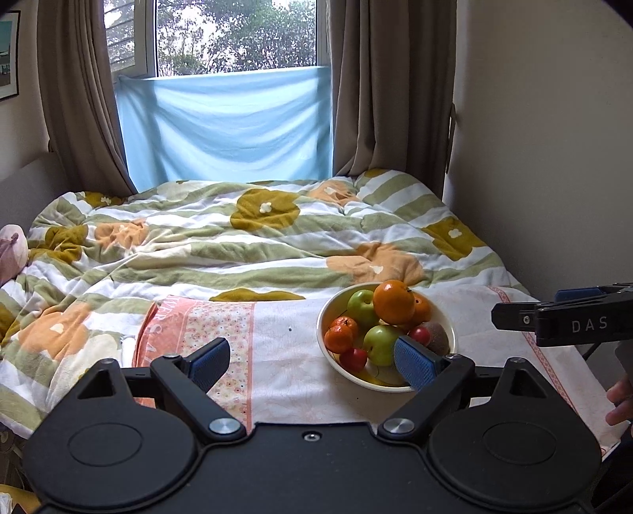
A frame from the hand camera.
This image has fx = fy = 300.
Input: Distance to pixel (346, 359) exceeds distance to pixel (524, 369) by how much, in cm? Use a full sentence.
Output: With pixel (524, 369) set to zero depth, pixel (346, 359) sits at 28.1cm.
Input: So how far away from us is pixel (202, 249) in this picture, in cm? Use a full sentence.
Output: In this image, the depth of pixel (202, 249) is roughly 87.3cm.
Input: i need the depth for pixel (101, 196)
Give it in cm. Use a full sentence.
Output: The depth at pixel (101, 196) is 119.0cm.
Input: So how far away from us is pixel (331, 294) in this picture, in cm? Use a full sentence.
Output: As far as I can tell, pixel (331, 294) is 75.0cm from the camera.
